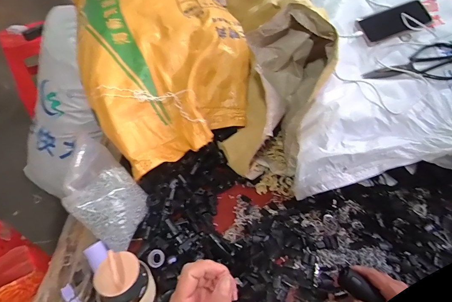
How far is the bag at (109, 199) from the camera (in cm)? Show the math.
Edge pixels: (80, 135), (127, 249)
True span: about 23.1 cm
Span in the image = sqrt((127 - 80)^2 + (249 - 135)^2) = 123 px
Focal length: about 300 px
Distance = focal length * true span / span in the image = 300 * 23.1 / 123 = 56.3 cm
